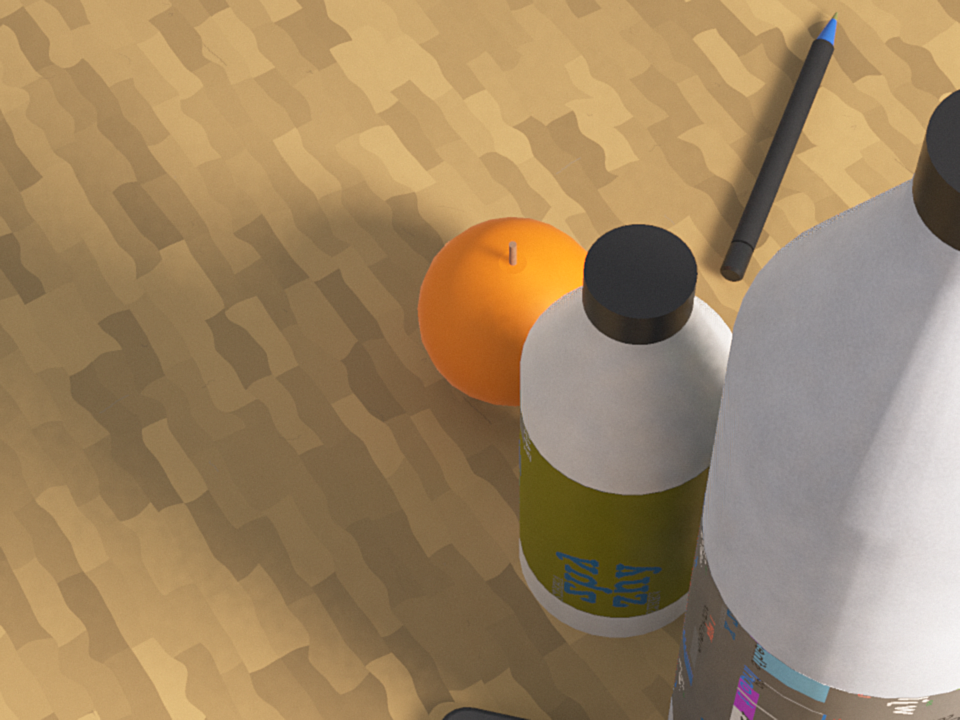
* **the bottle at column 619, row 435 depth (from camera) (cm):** 57.0
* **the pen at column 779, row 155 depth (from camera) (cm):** 76.0
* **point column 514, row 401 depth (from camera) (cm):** 69.1
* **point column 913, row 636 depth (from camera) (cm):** 46.4
